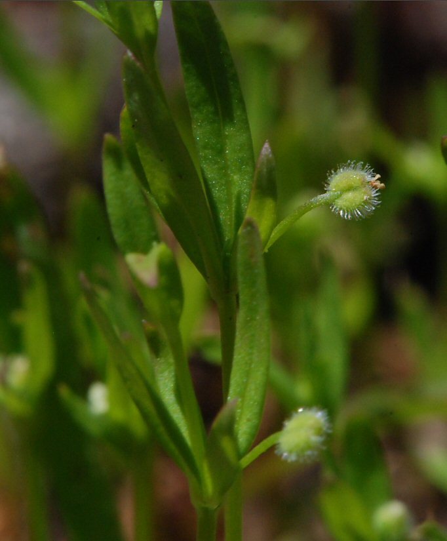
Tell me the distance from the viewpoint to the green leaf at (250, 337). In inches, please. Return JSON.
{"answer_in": 1.8}
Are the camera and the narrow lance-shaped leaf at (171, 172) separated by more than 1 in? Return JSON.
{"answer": true}
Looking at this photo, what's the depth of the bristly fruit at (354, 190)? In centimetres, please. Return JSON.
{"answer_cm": 4.6}
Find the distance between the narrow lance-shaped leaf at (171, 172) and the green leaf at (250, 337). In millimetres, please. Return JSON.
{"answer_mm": 8}
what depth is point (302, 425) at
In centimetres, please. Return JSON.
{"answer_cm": 4.5}
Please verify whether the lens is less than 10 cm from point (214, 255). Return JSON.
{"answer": true}
